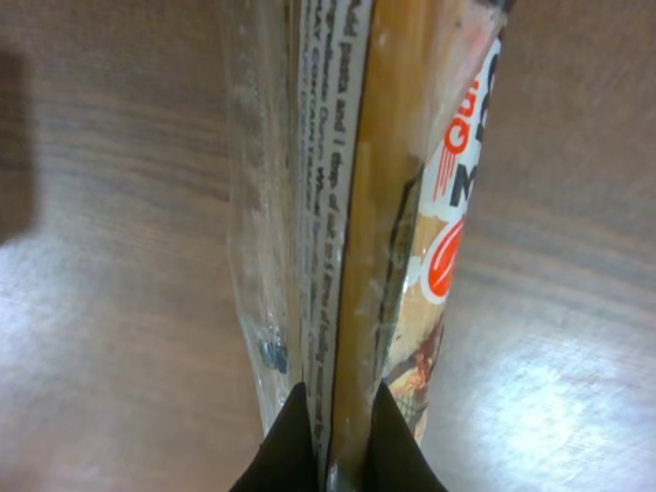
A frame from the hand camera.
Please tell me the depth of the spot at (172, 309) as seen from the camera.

21.0 centimeters.

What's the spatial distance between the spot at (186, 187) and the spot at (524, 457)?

20.8 centimeters.

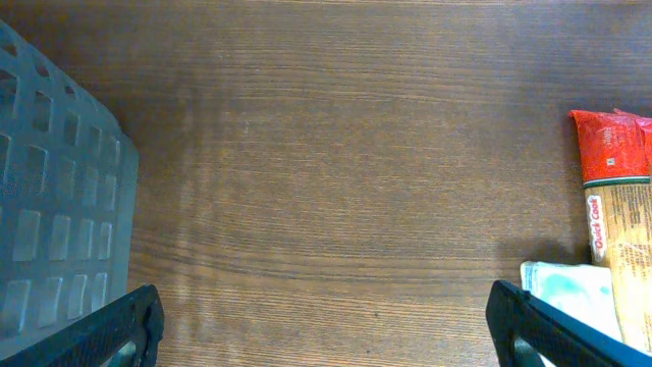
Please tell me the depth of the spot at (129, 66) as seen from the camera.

33.7 centimeters.

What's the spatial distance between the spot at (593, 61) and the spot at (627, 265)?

18.8 centimeters.

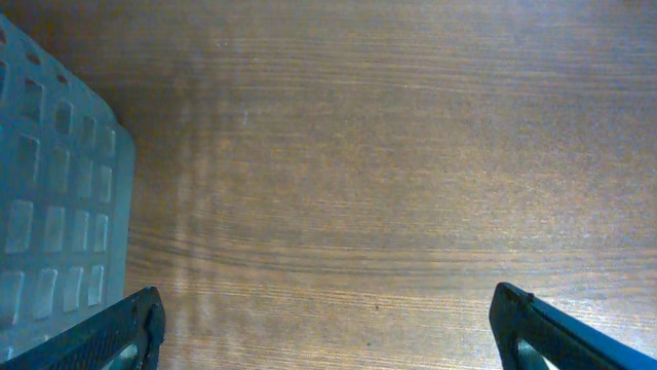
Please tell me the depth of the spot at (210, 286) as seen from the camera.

28.0 centimeters.

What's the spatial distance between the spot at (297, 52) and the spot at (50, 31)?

26.1 centimeters.

